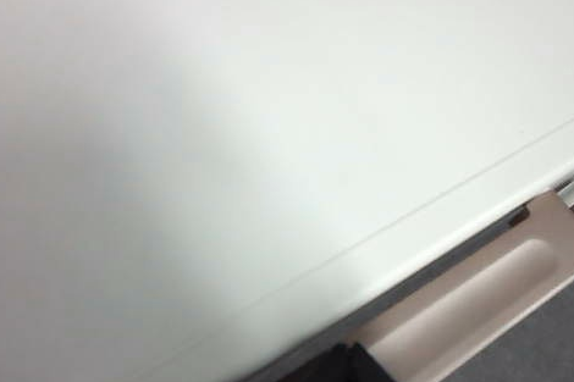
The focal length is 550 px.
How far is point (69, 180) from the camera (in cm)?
13.1
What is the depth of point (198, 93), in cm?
14.5
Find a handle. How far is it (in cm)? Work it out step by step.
Position in the image: (484, 298)
Endpoints: (457, 265), (506, 330)
Apparent span = √((506 − 457)² + (330 − 265)²) = 81 px
Actual span ≈ 2.2 cm
Distance = focal length × actual span ÷ apparent span = 550 × 2.2 ÷ 81 = 14.9 cm
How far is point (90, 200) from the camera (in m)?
0.130
